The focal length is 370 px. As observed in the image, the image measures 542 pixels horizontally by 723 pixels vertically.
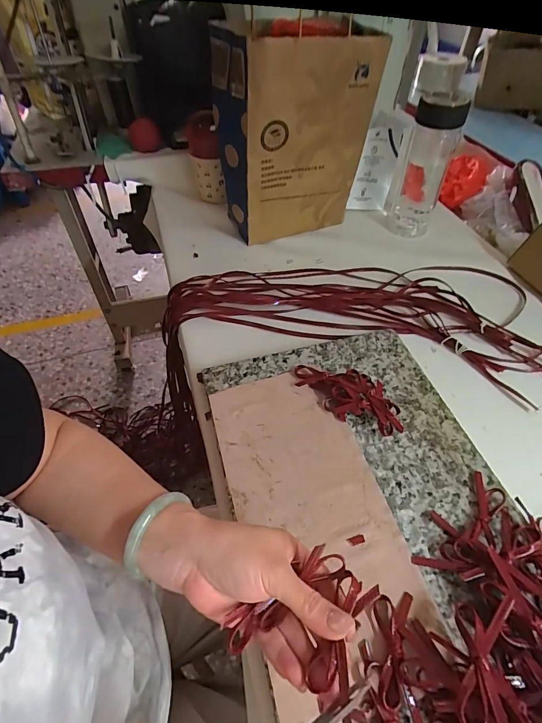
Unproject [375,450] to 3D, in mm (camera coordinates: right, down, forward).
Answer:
(117, 99, 411)

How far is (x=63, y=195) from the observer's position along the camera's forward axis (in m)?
0.92

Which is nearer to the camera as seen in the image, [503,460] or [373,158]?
[503,460]

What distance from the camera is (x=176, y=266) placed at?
2.263 feet

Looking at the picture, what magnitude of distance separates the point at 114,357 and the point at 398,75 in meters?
1.24

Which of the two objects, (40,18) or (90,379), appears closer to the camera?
(40,18)

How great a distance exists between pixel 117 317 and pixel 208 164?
2.497 feet

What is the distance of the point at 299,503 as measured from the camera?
374 millimetres

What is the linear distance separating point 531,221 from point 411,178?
260 millimetres

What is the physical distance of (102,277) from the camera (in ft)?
4.18

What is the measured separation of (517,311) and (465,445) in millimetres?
302

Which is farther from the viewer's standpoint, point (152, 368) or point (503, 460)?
point (152, 368)

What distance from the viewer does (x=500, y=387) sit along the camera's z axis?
497 millimetres

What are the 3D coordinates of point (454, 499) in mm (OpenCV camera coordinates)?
(189, 142, 378)

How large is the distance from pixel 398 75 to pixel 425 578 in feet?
3.49

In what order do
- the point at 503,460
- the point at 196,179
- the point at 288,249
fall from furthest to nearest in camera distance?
1. the point at 196,179
2. the point at 288,249
3. the point at 503,460

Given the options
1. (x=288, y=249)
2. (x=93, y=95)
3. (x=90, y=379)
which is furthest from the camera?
(x=90, y=379)

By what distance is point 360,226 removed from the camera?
0.73 meters

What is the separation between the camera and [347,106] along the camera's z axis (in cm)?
59.5

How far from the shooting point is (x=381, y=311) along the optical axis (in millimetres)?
590

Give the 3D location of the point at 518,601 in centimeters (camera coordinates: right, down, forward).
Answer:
(19.9, 19.3, 29.5)

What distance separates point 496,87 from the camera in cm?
107.1
